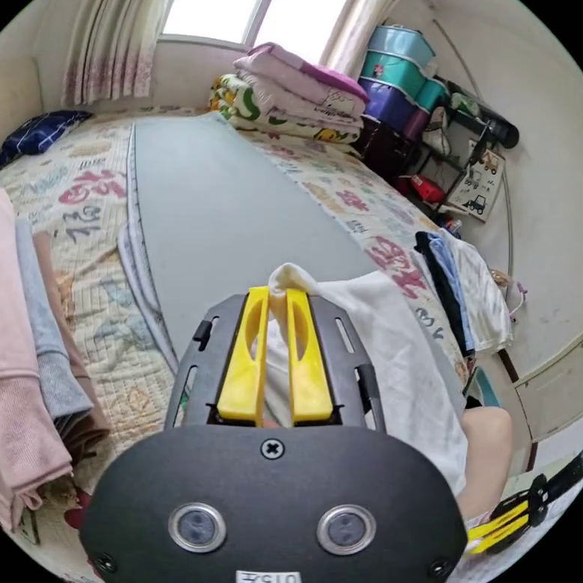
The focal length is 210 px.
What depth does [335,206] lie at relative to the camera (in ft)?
2.304

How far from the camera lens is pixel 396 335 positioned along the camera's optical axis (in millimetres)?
284

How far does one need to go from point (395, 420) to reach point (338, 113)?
160.5 cm

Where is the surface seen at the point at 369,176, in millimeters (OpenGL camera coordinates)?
(523, 744, -1209)

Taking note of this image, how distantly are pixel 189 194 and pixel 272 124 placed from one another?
3.135ft

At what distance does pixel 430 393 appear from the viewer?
0.880 feet

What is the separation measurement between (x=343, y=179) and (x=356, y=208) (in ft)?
0.892

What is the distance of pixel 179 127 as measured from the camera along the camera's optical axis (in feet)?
2.479

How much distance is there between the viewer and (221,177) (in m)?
0.537

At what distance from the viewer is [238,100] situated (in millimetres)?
836

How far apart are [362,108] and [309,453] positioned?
5.710 ft

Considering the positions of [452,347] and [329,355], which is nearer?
[329,355]

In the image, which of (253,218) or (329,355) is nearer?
(329,355)

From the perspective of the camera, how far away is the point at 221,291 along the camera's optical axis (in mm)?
321

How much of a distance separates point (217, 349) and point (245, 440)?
0.131ft

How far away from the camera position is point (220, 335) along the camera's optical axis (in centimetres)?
8.5

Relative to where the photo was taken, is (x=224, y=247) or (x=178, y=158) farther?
(x=178, y=158)

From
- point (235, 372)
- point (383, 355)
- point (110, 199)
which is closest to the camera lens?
point (235, 372)

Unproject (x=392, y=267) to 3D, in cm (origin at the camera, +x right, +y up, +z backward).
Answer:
(30.8, 7.2, -59.7)

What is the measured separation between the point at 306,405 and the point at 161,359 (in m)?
0.262

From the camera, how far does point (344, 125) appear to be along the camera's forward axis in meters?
1.171

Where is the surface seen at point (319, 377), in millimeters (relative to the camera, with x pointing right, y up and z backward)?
(11, -32, -73)

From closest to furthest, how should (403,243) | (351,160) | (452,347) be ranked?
(452,347)
(403,243)
(351,160)
